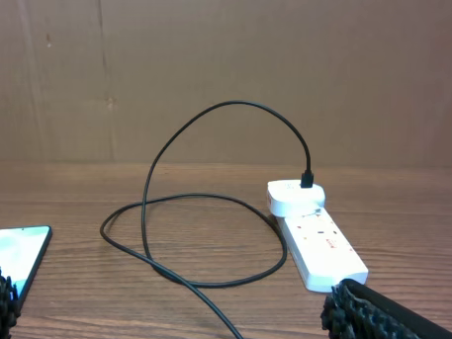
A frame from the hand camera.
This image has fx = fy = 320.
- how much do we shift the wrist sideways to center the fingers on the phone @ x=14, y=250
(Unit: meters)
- 0.201 m to the left, more or less.
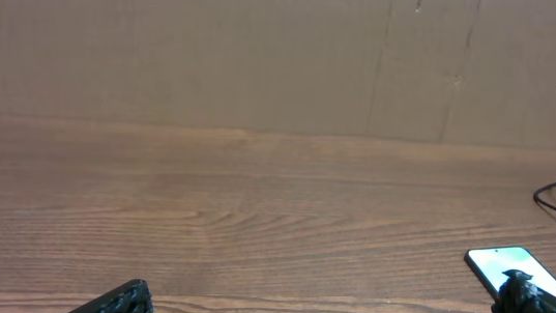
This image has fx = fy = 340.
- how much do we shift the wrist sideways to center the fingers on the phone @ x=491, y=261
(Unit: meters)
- 0.185 m to the right, more or less.
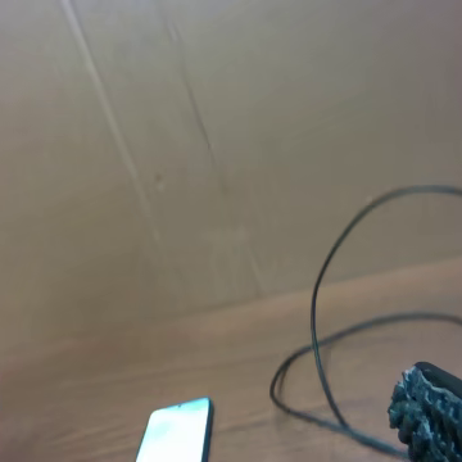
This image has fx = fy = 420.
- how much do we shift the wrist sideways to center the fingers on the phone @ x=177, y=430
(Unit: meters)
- 0.029 m to the left, more or less.
